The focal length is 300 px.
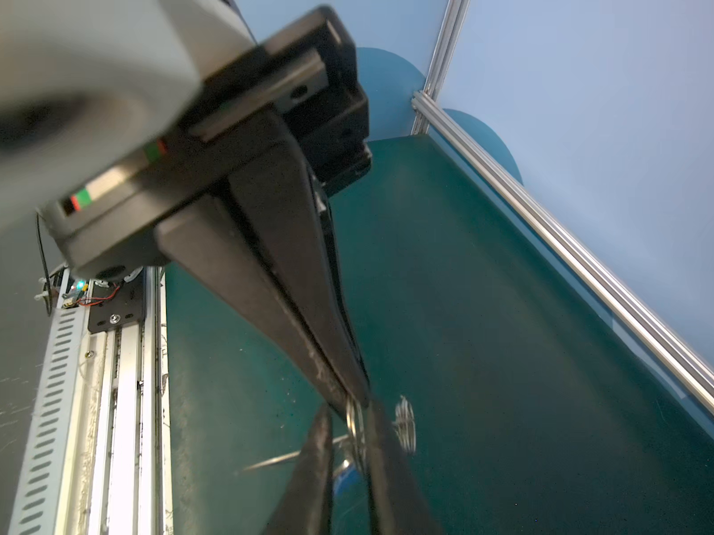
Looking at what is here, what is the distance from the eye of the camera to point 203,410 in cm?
39.6

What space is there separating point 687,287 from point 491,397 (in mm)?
325

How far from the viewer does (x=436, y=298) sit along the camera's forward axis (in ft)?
1.80

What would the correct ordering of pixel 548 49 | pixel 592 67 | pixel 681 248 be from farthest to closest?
1. pixel 548 49
2. pixel 592 67
3. pixel 681 248

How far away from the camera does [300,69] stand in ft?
0.26

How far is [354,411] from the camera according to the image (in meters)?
0.10

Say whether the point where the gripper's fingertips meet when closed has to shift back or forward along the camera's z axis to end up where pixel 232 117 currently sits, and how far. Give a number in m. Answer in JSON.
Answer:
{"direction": "back", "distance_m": 0.019}

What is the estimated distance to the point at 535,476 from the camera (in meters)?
0.41

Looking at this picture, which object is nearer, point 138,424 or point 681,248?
point 138,424

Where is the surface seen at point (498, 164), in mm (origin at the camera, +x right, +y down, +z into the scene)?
(309, -214, 660)

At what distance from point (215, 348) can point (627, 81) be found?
2.398 ft

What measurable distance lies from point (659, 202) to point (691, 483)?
359mm

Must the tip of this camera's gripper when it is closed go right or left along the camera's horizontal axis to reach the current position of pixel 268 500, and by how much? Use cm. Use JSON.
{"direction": "left", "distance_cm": 9.7}

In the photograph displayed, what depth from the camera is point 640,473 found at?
0.43 m

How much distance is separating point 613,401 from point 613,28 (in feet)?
1.76

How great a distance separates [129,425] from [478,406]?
463 millimetres

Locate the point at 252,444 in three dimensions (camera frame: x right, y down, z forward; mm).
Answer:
(-131, 204, 384)

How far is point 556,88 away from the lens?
0.55m

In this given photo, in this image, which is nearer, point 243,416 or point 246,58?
point 246,58

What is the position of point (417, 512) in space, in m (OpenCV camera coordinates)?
(0.011, 0.043, 0.061)

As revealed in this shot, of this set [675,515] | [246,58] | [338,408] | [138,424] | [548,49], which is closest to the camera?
[246,58]

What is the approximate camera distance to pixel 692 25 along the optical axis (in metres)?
0.39

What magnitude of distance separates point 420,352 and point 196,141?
0.46 metres

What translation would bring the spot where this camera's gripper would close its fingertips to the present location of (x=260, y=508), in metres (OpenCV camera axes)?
(-0.104, 0.208, 0.255)

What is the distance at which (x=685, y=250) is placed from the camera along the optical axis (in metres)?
0.46

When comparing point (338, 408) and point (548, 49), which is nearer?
point (338, 408)

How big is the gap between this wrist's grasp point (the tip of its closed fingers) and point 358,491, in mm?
344
